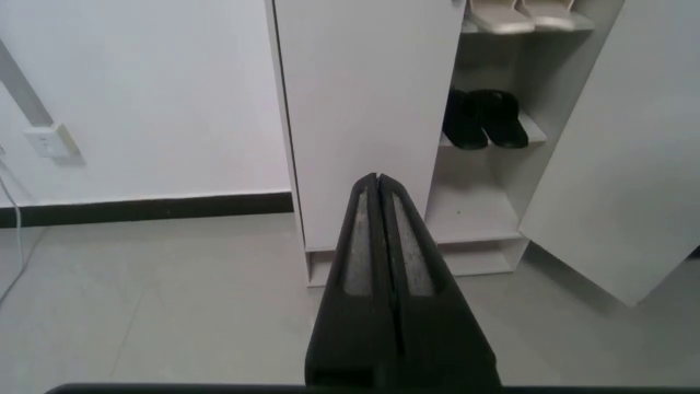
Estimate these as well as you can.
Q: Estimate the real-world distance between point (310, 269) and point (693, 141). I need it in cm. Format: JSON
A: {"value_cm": 80.5}
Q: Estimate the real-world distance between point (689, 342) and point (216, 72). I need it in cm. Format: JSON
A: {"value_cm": 133.8}
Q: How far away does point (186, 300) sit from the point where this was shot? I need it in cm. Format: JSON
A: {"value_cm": 94.7}
